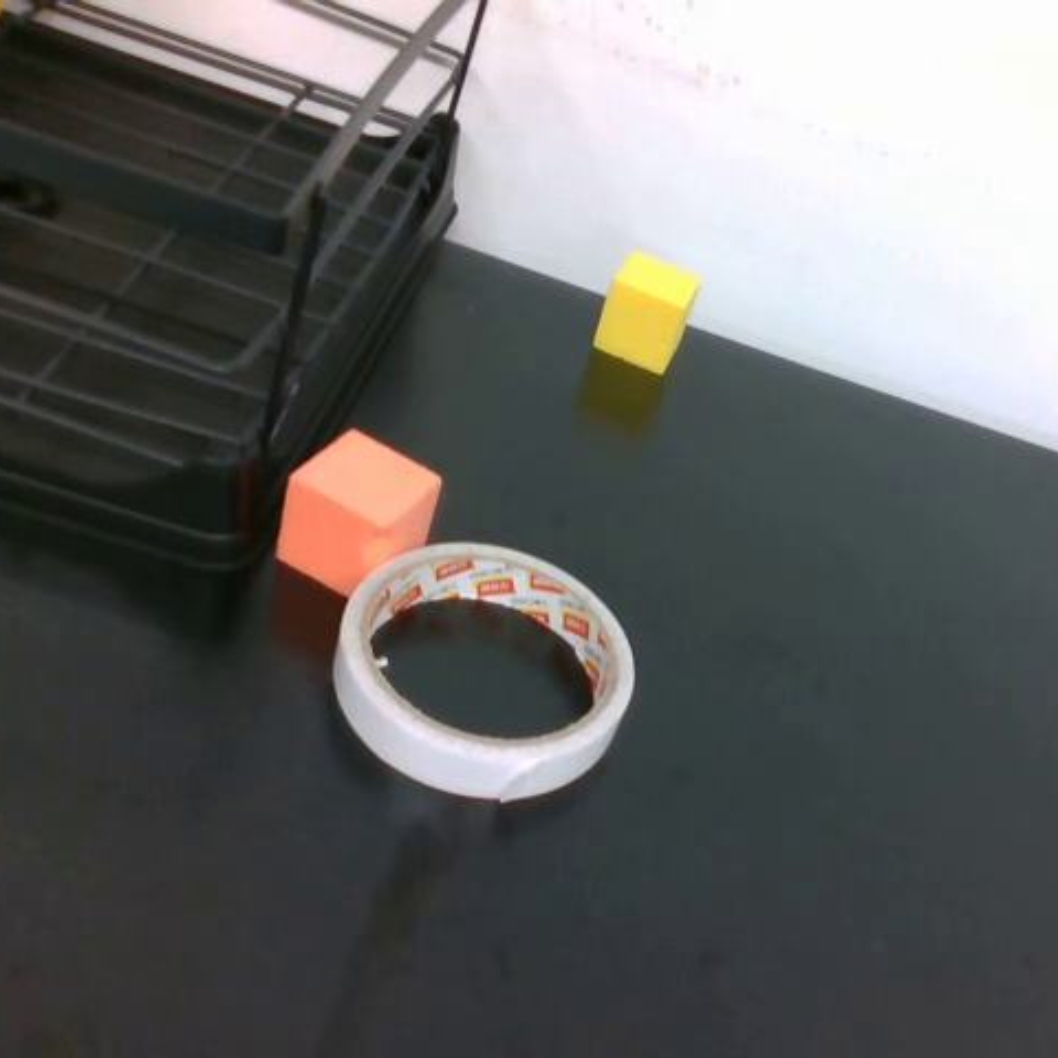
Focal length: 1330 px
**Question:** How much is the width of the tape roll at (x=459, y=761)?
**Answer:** ~9.2 centimeters

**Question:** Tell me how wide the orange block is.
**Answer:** ~4.8 centimeters

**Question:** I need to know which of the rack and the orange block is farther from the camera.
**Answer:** The rack

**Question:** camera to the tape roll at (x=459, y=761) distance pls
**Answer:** ~39.9 centimeters

